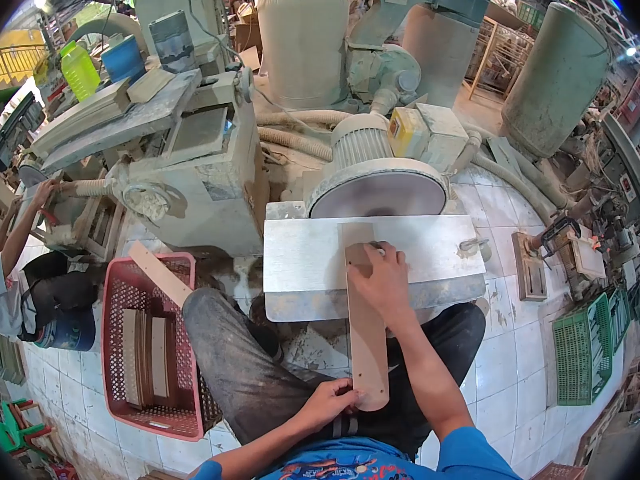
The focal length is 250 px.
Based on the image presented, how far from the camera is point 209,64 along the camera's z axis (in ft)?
1.958

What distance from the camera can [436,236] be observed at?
1.695ft

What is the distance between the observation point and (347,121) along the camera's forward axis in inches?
22.13

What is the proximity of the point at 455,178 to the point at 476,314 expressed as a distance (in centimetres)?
109.3

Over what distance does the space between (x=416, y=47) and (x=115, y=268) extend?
6.611 ft

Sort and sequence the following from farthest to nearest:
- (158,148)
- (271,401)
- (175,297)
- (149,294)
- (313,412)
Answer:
(149,294), (175,297), (158,148), (271,401), (313,412)

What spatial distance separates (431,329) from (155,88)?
0.815 meters

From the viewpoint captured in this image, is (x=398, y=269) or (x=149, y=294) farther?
(x=149, y=294)

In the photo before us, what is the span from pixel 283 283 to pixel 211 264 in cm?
71.6

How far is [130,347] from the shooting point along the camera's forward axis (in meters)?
0.659

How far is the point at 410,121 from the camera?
1.380ft

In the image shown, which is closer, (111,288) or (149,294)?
(111,288)

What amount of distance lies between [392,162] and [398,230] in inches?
6.91

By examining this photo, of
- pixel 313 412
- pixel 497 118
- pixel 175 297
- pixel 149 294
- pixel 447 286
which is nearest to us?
pixel 313 412

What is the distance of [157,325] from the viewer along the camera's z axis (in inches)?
31.95

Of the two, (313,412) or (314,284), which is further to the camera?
(314,284)

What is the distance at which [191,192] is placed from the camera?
602 millimetres

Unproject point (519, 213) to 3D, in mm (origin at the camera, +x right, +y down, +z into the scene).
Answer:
(1256, -164, 1168)

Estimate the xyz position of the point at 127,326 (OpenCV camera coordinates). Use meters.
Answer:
(-0.749, 0.339, 0.692)

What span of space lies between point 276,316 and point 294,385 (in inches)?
6.22

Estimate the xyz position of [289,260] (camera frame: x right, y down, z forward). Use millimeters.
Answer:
(-59, 39, 479)

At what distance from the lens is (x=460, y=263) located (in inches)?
19.40

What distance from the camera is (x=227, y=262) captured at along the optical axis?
1.039m
